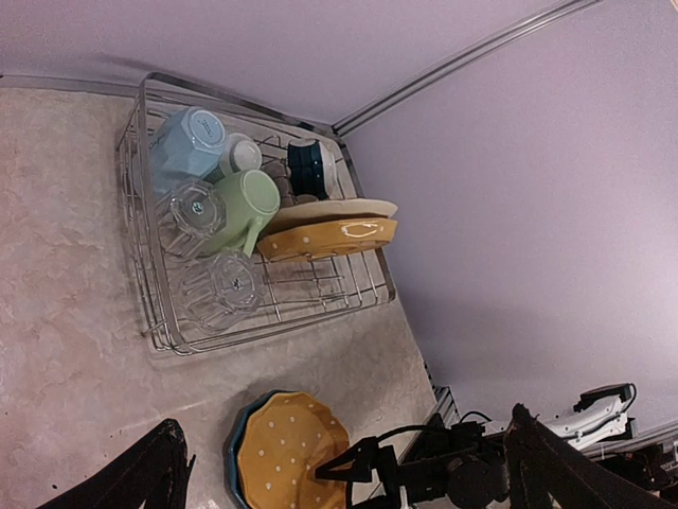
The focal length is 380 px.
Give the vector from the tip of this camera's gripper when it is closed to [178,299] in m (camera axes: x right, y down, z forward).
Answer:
(-0.159, -0.008, 0.246)

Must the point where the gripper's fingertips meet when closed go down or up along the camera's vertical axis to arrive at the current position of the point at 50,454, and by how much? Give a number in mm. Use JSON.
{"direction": "down", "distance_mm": 129}

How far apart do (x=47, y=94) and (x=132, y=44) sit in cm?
13.0

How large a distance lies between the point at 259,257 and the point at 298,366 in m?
0.172

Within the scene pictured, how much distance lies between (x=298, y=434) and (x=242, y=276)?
0.235 metres

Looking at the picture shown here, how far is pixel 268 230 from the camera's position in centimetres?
45.7

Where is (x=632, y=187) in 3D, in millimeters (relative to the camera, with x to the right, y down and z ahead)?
(633, -147, 627)

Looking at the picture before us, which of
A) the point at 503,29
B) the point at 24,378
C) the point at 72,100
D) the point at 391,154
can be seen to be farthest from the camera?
the point at 391,154

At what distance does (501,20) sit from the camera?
2.131ft

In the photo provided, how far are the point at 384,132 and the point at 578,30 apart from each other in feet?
1.842

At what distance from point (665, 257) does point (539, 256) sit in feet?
1.013

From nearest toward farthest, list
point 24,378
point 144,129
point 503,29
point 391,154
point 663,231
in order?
point 24,378
point 144,129
point 663,231
point 503,29
point 391,154

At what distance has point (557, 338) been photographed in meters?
0.757

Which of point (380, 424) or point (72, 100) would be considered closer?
point (72, 100)

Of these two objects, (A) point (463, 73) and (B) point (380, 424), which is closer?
(B) point (380, 424)

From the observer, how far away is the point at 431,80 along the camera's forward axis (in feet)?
2.686

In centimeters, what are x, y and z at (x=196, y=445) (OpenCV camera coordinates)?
(-16.0, 21.3, 36.0)

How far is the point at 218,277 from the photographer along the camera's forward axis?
13.47 inches

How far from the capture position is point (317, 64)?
0.630 m

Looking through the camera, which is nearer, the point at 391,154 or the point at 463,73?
the point at 463,73

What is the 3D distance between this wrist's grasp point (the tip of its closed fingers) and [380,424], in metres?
0.611

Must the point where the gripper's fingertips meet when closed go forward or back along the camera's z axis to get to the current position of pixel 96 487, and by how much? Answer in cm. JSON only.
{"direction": "back", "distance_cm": 3.8}

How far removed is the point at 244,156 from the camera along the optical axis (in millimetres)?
457

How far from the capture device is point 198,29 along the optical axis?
1.366ft

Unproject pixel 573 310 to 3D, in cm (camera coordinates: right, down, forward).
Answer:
(53.1, 12.4, 73.2)

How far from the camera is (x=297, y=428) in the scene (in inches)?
17.89

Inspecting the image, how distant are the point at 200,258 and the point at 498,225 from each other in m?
0.672
